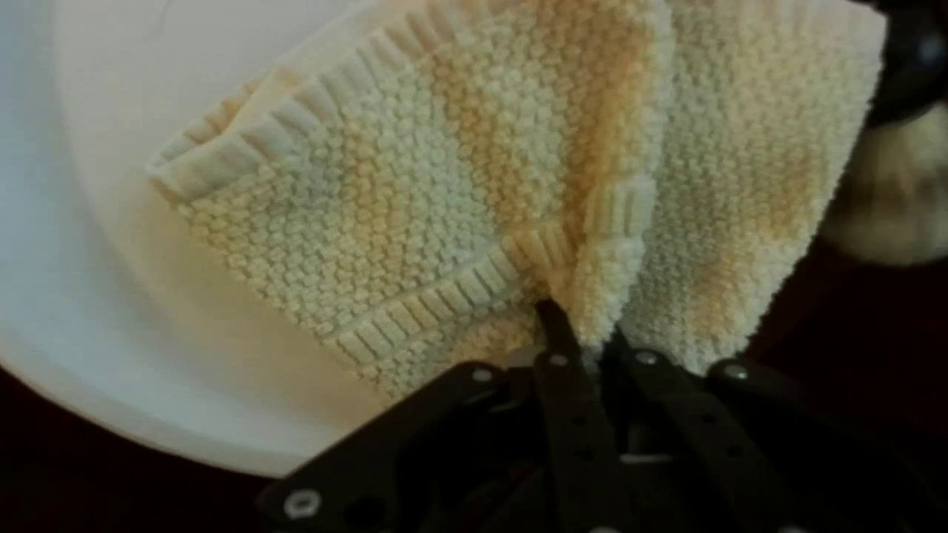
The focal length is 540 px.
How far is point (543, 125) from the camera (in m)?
0.15
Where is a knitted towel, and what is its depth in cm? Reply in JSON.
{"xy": [416, 183], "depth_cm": 15.3}
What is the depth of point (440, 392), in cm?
11.3
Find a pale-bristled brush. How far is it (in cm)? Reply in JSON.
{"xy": [886, 215], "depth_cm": 18.6}
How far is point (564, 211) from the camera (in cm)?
15.5
